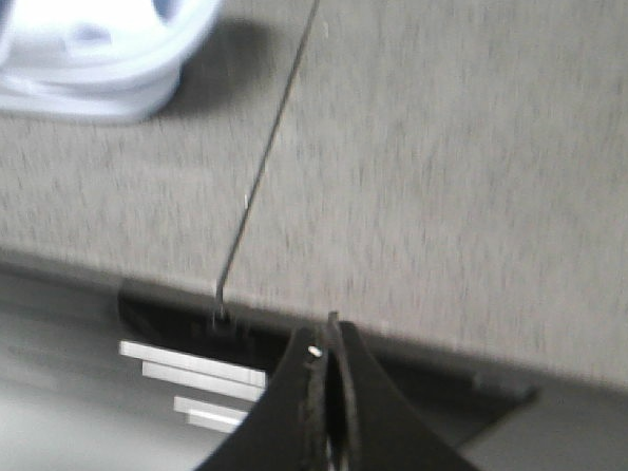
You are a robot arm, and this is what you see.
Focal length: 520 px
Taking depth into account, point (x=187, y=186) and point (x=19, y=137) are 12.5 centimetres apart.
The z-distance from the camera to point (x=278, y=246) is 31.9 centimetres.
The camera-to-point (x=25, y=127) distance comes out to 36.4 centimetres.
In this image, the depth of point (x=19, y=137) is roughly 36.0 centimetres.
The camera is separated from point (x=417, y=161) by 35.1 centimetres.
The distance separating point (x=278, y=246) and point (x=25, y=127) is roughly 20.1 centimetres.
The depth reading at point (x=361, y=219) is 32.9 centimetres.
